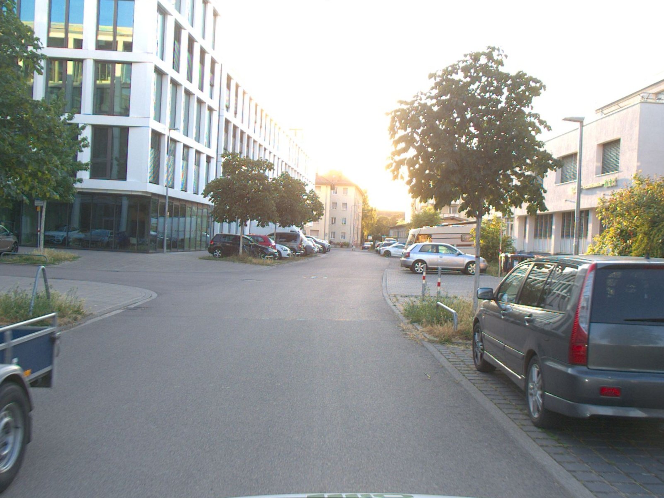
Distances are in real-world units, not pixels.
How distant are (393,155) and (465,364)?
4190 mm

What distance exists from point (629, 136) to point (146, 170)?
25692 mm

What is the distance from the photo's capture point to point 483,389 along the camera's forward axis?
736 centimetres

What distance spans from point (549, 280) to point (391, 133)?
6.80 m

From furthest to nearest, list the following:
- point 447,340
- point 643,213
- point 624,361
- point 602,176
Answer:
point 602,176 > point 643,213 > point 447,340 > point 624,361

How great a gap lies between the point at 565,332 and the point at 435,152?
6.41 meters

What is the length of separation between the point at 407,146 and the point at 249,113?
51.3m

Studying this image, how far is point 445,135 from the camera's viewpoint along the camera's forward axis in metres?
11.0

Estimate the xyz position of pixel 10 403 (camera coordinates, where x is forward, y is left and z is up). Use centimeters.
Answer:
(412, 198, -91)

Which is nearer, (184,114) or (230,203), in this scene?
(230,203)

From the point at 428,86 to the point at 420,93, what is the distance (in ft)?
1.12

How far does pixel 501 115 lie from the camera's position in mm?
12194

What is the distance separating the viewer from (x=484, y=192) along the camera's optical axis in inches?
459

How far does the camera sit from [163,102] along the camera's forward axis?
3975 centimetres

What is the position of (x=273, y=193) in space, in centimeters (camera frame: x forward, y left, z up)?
(3849, 335, 305)

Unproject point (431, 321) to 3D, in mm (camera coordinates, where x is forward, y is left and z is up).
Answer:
(12151, -1806, -1247)

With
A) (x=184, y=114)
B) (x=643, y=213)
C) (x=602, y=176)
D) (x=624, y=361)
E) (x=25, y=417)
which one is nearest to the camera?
(x=25, y=417)

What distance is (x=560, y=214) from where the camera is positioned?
4497cm

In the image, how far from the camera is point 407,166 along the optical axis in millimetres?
11007

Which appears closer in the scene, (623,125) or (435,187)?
(435,187)

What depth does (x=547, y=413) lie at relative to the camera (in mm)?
5625

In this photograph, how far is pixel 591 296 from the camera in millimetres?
5190

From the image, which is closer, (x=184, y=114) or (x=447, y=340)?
(x=447, y=340)
